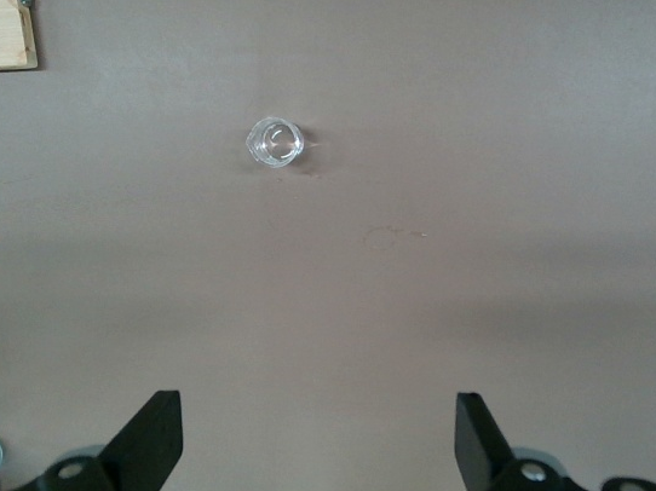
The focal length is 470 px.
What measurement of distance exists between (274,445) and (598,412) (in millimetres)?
402

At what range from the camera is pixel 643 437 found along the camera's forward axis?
55.6 cm

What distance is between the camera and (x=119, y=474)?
11.7cm

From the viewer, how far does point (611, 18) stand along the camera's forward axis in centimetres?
45.7

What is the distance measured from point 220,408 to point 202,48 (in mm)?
422

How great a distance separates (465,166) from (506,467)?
0.430 m

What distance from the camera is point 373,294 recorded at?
543 millimetres

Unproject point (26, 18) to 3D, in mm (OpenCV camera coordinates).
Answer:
(-316, -238, 499)

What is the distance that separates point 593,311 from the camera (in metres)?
0.526

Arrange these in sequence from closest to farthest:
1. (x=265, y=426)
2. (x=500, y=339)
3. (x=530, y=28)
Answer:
(x=530, y=28), (x=500, y=339), (x=265, y=426)

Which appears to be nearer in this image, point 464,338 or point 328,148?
point 328,148

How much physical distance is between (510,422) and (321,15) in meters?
0.519

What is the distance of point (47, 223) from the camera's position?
1.827 feet

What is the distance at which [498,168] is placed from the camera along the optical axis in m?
0.500

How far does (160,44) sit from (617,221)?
53.6cm

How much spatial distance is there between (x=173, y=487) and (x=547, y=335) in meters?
0.510

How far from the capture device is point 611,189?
49.4 centimetres

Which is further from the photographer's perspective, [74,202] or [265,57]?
[74,202]

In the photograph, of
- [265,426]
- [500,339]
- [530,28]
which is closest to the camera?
[530,28]

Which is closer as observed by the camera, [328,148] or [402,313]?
[328,148]

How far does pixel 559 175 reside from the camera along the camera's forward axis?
1.627 ft

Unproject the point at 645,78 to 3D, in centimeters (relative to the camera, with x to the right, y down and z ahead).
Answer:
(33.4, -17.7, 46.6)

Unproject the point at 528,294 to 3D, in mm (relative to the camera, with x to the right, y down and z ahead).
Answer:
(231, 56, 528)
